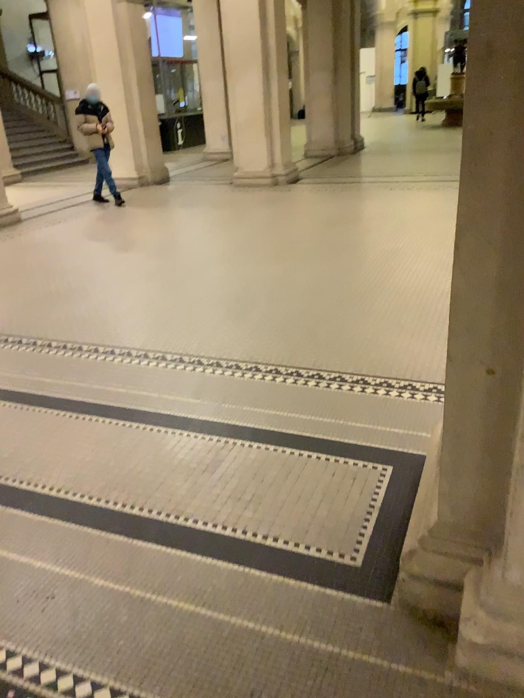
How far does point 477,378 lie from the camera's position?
1459mm

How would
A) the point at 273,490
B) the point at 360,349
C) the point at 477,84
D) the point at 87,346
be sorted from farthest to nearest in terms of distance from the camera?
the point at 87,346 > the point at 360,349 > the point at 273,490 > the point at 477,84

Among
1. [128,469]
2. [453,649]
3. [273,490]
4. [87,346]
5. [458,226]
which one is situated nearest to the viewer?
[458,226]

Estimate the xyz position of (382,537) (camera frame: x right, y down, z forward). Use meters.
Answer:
(0.42, 0.68, 2.02)

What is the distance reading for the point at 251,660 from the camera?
1.62 metres

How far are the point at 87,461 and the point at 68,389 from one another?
79 centimetres

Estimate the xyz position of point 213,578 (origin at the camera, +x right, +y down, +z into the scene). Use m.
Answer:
(-0.16, 0.78, 1.91)

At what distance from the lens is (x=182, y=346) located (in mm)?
3713

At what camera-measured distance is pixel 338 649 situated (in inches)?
64.5

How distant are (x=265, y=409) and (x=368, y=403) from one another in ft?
1.70

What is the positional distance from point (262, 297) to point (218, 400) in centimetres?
159

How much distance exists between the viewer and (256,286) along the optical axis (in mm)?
4707

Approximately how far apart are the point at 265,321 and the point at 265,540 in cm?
212

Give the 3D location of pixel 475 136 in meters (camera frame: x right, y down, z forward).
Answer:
(0.46, -0.44, 1.25)

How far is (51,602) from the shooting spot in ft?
6.13

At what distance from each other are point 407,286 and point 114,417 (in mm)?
2498

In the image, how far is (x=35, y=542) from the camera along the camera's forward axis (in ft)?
6.98

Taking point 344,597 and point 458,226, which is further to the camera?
point 344,597

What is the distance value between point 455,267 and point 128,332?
292 centimetres

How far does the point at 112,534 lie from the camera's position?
84.2 inches

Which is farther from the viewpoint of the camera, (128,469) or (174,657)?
(128,469)

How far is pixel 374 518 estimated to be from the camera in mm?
2117

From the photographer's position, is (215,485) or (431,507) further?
(215,485)
